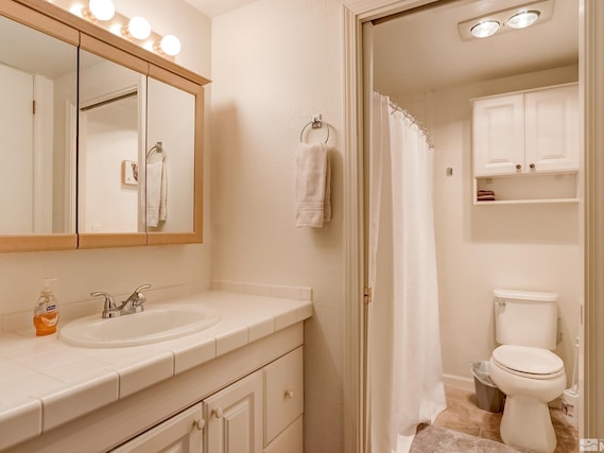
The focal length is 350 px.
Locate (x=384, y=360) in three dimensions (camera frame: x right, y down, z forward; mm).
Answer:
(425, 690, 1837)

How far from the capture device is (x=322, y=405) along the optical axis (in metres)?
1.56

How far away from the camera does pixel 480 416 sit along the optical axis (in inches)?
94.7

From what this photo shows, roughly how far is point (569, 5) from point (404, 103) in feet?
4.22

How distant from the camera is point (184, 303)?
155 centimetres

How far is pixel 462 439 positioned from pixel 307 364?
1.23 m

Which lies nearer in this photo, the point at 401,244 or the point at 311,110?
the point at 311,110

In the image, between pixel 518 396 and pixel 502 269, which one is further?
pixel 502 269

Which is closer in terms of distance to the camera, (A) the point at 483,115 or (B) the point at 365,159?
(B) the point at 365,159

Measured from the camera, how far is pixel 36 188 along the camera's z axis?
115 centimetres

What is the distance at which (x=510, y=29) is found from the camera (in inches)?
81.0

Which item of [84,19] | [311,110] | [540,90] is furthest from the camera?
[540,90]

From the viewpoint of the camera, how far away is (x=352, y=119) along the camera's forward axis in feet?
4.94

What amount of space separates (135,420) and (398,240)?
1.50 metres

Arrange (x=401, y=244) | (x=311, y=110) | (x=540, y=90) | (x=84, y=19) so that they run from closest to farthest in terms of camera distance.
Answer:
(x=84, y=19) → (x=311, y=110) → (x=401, y=244) → (x=540, y=90)

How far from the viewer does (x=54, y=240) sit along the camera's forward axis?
1.17 m

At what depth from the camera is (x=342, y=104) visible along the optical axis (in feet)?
5.04

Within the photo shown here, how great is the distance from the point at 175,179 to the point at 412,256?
1.42m

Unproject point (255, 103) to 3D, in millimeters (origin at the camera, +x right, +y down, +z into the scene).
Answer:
(-237, -622, 1777)

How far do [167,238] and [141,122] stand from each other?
1.69ft

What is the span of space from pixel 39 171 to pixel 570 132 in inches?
115

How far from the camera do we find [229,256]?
1853 millimetres

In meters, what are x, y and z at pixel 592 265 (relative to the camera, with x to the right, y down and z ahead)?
(0.85, 0.11, 1.06)
